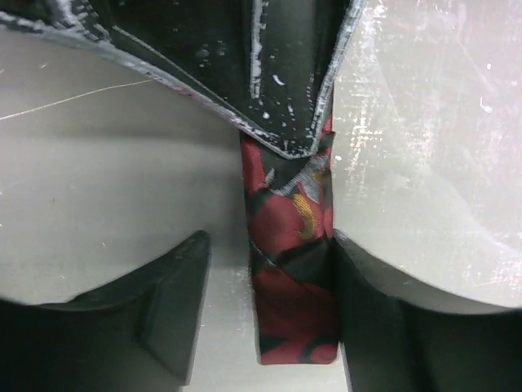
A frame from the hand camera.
How far off is the dark red patterned fabric necktie at (287, 192) from the hand's fingertips? Reply in plain English.
Straight-line range from the fingertips to the dark red patterned fabric necktie at (287, 192): 0.041 m.
